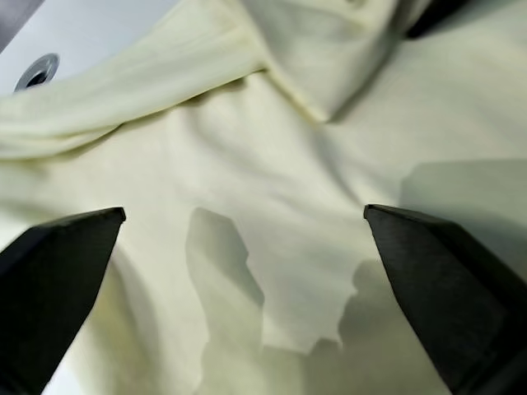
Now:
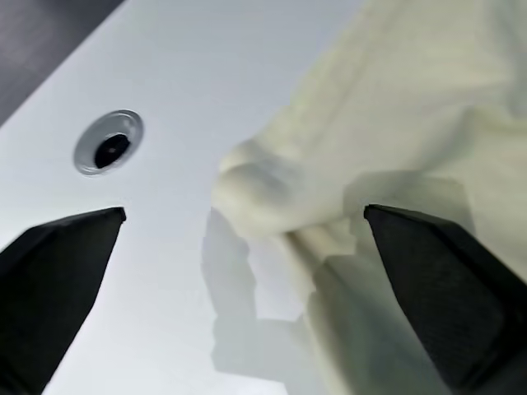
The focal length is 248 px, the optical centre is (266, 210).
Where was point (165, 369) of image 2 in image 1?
hidden
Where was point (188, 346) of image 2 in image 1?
hidden
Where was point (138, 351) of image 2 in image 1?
hidden
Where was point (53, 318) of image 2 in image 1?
on the gripper
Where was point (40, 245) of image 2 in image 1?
on the gripper
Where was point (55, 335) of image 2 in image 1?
on the gripper
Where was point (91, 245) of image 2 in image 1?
on the gripper
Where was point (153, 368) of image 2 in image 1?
hidden
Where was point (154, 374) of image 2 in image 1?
hidden
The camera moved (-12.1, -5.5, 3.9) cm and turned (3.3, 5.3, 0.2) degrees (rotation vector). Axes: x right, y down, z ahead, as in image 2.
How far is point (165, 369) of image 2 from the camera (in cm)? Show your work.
In image 1: hidden, so can't triangulate
Estimated depth ≈ 13.6 cm
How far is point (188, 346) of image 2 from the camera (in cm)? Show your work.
In image 1: hidden, so can't triangulate
Estimated depth ≈ 13.7 cm
